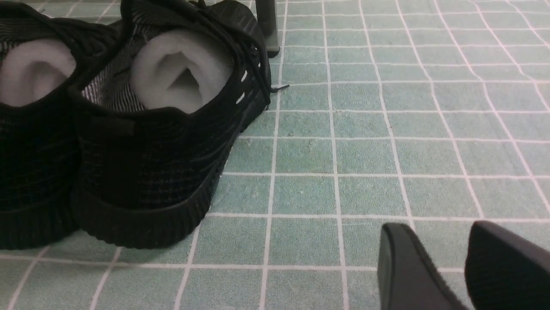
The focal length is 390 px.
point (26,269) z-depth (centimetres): 25.6
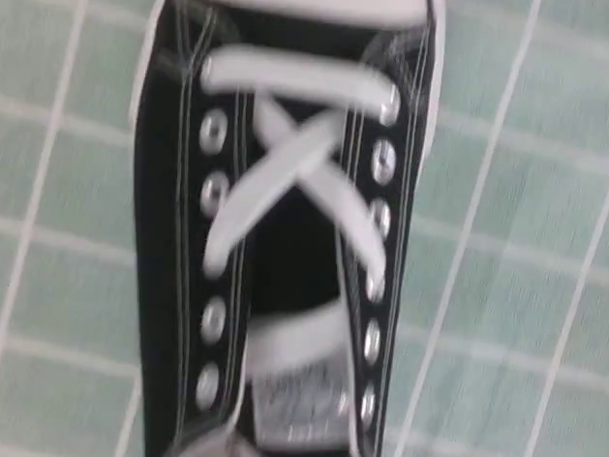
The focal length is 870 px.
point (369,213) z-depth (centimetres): 23.8
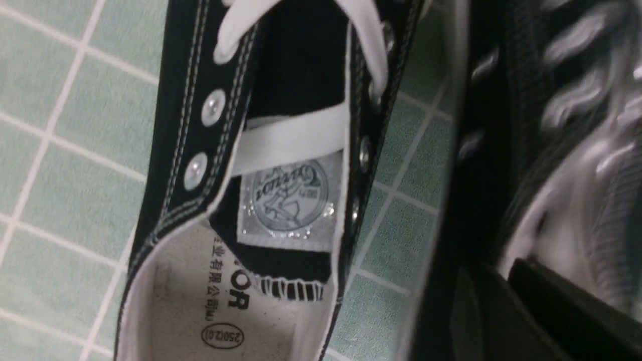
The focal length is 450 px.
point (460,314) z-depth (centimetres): 11.0
